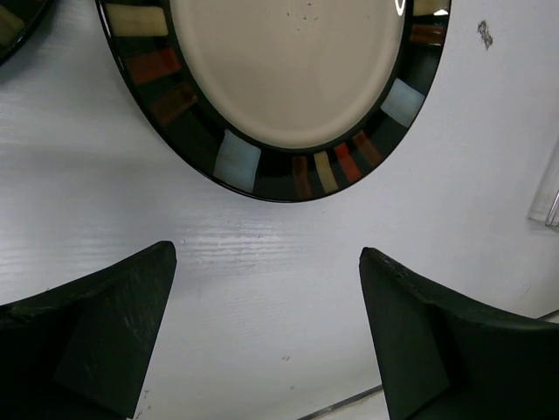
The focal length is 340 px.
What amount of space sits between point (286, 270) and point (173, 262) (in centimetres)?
13.2

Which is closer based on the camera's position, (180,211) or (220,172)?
(220,172)

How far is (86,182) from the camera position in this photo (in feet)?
0.58

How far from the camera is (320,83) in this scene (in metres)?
0.23

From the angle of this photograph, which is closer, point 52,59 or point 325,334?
point 52,59

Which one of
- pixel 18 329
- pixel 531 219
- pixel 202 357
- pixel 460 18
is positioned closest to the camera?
pixel 18 329

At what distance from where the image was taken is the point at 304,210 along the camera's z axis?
10.16 inches

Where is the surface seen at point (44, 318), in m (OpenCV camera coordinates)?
(-0.048, 0.021, 0.069)

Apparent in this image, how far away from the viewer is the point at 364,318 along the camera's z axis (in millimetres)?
345

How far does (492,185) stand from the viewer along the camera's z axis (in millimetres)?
393

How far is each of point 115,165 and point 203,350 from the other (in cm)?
14.8

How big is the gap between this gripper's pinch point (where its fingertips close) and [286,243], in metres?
0.11

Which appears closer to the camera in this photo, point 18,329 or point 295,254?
point 18,329

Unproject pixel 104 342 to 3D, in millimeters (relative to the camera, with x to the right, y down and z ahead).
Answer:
(-47, 35, 92)

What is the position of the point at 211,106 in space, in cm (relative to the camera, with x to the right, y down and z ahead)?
(-3.6, -5.7, 18.4)

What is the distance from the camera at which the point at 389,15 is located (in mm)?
231

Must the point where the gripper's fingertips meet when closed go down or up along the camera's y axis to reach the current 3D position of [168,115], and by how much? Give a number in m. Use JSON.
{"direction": "up", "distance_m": 0.064}

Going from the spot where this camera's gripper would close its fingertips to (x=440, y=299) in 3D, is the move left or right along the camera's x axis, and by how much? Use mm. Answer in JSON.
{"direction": "right", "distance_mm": 46}

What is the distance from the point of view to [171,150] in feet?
0.63

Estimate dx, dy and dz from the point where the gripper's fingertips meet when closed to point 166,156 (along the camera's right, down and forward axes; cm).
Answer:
(-5.8, -4.9, 4.3)

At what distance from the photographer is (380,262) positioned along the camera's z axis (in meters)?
0.12

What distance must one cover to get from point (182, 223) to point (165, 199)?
0.062 feet

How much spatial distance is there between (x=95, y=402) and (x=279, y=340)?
0.22 meters

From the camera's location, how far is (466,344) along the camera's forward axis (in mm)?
63

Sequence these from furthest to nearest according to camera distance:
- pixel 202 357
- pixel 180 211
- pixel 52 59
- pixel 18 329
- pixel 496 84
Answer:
1. pixel 496 84
2. pixel 202 357
3. pixel 180 211
4. pixel 52 59
5. pixel 18 329

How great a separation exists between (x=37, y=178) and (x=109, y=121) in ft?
0.14

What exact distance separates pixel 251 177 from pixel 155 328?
0.10 metres
